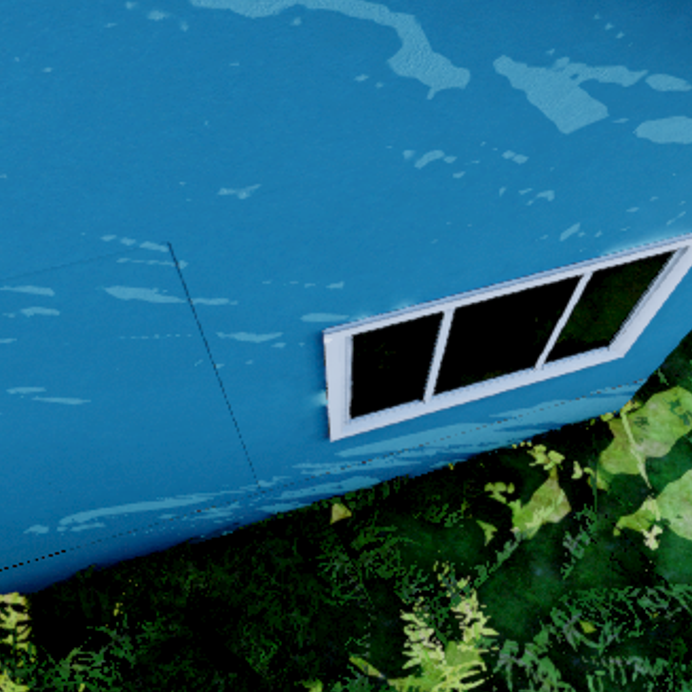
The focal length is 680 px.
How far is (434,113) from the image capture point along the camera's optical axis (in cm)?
201

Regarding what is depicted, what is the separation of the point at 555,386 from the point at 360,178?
303 cm

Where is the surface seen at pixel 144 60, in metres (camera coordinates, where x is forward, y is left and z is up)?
(1.56, 0.49, 0.70)

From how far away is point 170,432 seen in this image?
3.56 meters

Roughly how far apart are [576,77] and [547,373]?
8.66ft

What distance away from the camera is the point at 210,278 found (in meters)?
2.46

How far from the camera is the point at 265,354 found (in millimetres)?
3109

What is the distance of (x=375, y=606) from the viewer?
5.44m

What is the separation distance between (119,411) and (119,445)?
394 mm

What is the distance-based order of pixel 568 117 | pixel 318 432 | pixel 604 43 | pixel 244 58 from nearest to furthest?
pixel 244 58
pixel 604 43
pixel 568 117
pixel 318 432

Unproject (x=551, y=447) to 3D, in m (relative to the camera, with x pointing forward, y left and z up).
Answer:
(5.87, -1.71, -0.79)

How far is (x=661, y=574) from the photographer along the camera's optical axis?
5455mm

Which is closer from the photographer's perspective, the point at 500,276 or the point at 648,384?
the point at 500,276

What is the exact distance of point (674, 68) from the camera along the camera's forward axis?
2151 millimetres

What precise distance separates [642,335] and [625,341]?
0.14 m

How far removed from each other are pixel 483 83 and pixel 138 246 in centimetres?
121

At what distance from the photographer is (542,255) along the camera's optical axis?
304 cm

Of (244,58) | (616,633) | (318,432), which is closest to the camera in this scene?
(244,58)

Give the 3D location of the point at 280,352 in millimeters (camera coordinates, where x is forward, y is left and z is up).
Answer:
(3132, 299, -5)

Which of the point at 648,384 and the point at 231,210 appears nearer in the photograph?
the point at 231,210

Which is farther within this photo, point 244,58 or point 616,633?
point 616,633

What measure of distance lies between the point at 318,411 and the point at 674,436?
139 inches

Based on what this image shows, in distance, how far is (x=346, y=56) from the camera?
1718 mm
